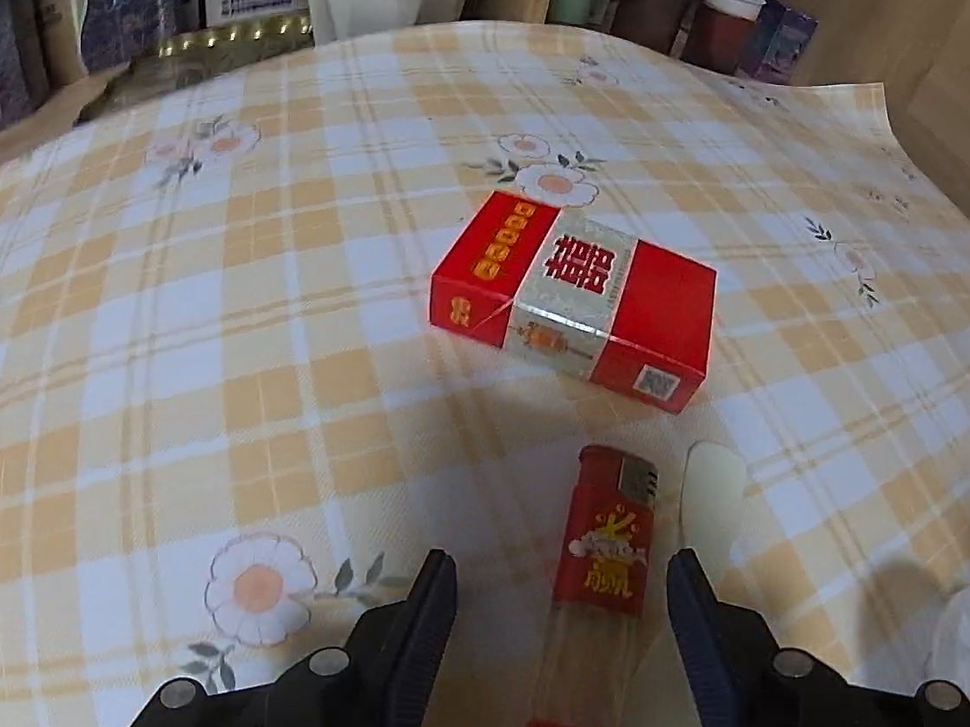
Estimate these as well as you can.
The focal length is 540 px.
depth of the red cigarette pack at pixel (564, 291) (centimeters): 15.9
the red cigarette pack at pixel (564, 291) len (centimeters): 8.7
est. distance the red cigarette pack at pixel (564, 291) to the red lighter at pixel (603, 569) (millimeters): 83
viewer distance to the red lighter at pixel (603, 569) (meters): 0.129
